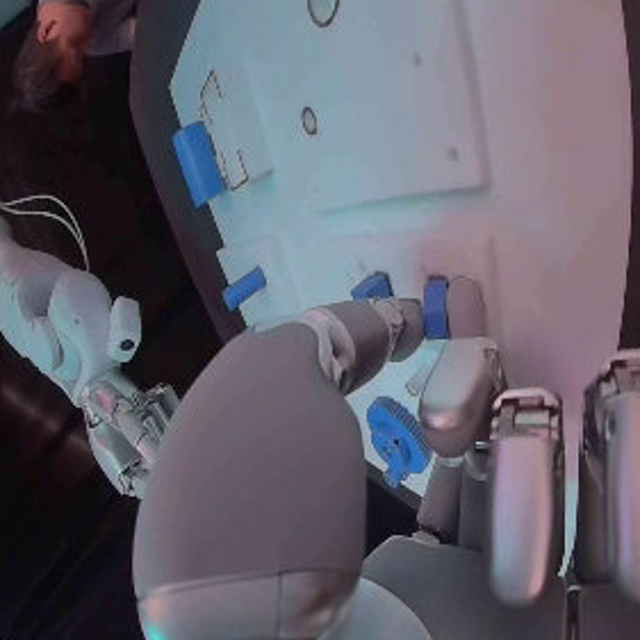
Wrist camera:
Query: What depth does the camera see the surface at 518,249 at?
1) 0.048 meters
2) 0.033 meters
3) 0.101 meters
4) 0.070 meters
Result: 3)
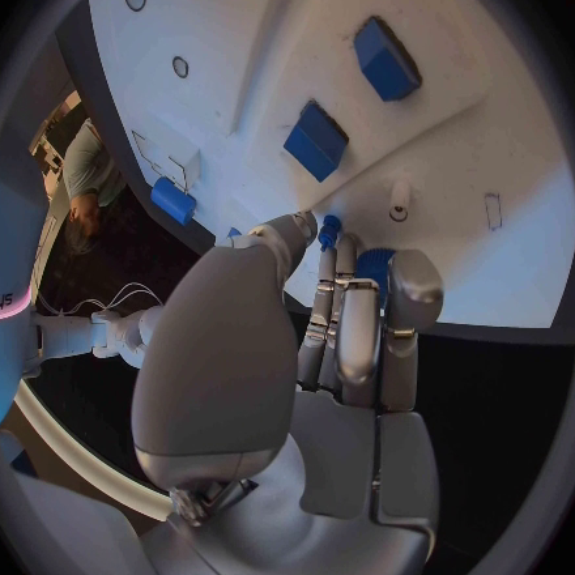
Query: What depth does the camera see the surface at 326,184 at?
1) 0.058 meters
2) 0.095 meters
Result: 2)
